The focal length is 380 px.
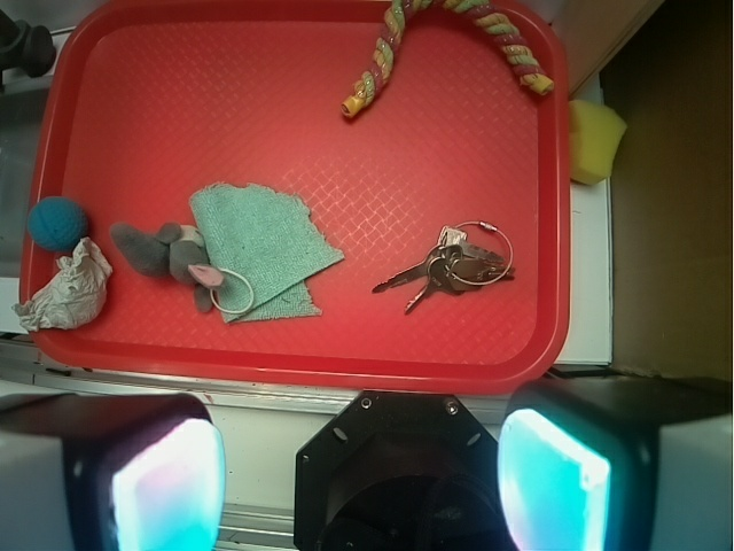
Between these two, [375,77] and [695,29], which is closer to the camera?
[695,29]

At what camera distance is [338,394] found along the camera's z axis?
0.281m

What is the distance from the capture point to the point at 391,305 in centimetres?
28.3

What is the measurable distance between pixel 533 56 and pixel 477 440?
0.293 meters

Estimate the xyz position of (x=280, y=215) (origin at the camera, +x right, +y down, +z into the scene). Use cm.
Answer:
(-5.1, -5.0, 28.5)

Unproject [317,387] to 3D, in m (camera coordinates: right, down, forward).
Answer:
(-0.024, 0.079, 0.283)

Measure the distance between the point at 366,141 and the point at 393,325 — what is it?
143mm

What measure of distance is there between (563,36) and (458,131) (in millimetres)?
114

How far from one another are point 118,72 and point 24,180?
124mm

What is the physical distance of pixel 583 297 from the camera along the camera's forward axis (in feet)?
0.936

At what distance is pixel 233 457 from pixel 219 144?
242mm

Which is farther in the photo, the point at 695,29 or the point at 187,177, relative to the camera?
the point at 187,177

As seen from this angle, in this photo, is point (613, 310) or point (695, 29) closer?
point (695, 29)

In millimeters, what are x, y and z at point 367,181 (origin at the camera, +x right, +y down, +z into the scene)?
(14, -76, 290)

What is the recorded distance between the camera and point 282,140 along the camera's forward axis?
0.960 ft

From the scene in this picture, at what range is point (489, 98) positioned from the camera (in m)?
0.293

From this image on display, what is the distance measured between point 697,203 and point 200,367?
34.4 centimetres

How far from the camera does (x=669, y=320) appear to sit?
0.234 m

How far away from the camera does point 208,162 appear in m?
0.292

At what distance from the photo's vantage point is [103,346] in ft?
0.923

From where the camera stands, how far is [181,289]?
0.285 meters
